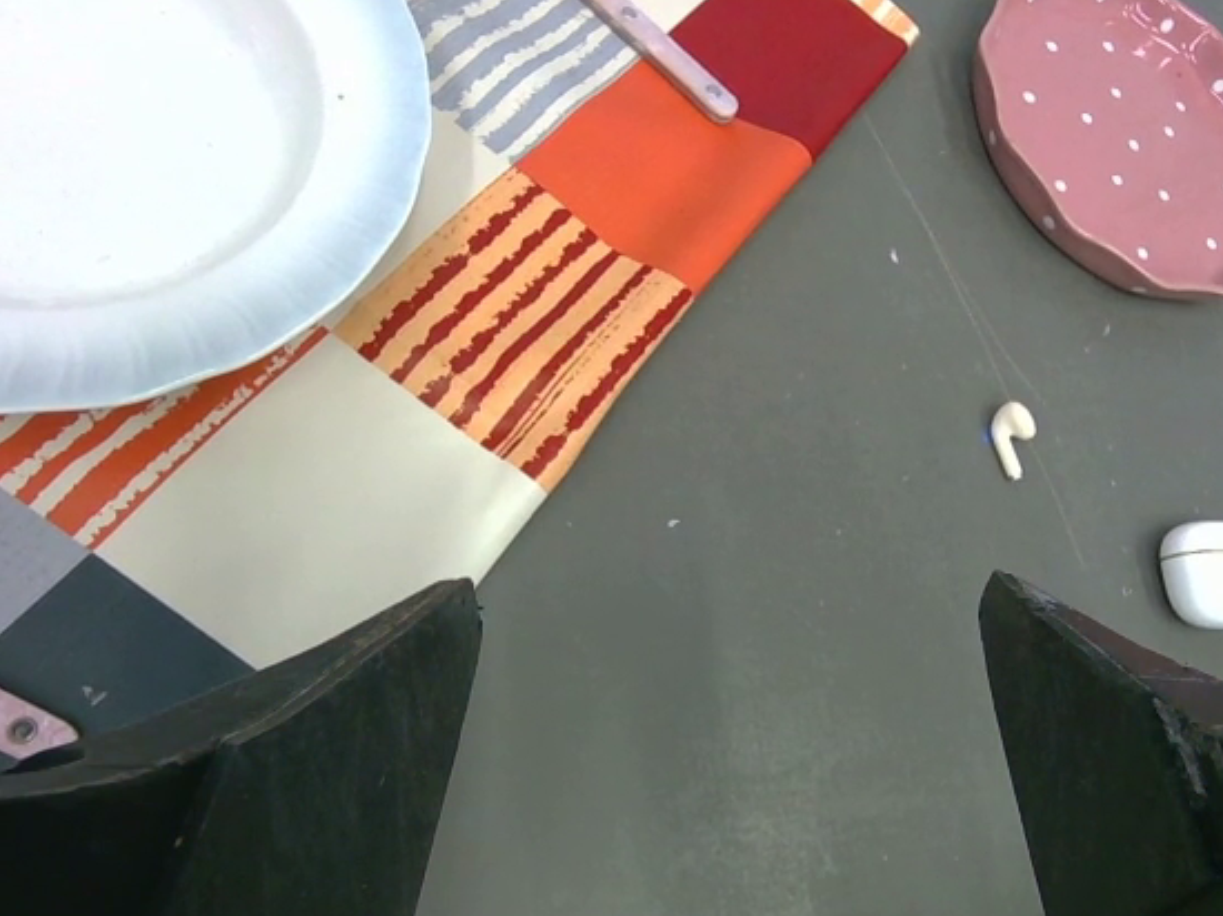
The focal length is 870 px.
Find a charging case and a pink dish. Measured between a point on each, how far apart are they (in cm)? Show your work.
Charging case: at (1221, 563), depth ≈ 35.1 cm
Pink dish: at (1137, 143), depth ≈ 43.7 cm
Difference across the image ≈ 20.6 cm
Depth difference = 43.7 − 35.1 = 8.6 cm
Total distance = √(difference across the image² + depth difference²) = √(20.6² + 8.6²) = 22.3 cm
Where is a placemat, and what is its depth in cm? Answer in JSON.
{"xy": [287, 496], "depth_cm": 25.7}
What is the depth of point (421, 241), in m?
0.29
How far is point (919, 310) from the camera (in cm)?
36.6
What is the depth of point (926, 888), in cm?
29.1
